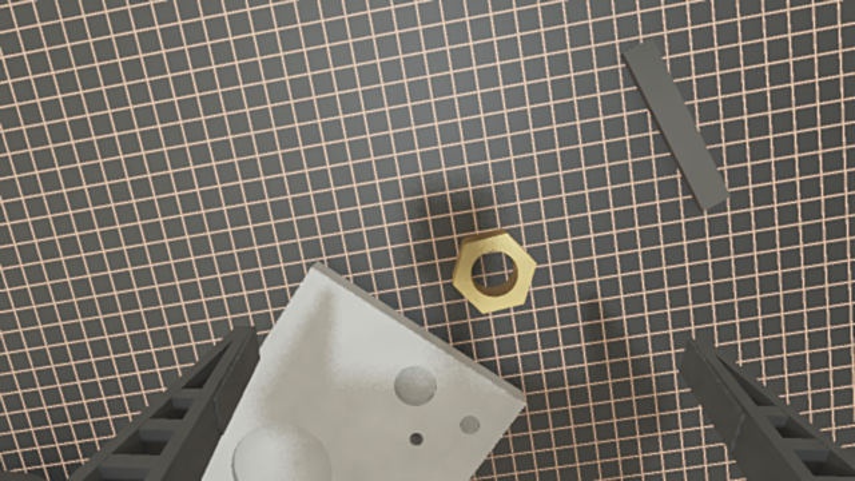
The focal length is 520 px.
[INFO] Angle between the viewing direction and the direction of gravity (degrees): 10
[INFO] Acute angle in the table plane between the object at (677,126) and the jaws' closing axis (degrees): 58
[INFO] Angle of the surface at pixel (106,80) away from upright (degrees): 90
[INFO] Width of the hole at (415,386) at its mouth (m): 0.020
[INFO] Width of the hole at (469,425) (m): 0.009
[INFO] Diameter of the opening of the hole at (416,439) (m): 0.007
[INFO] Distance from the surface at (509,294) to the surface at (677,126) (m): 0.103
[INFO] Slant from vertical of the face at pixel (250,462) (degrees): 90
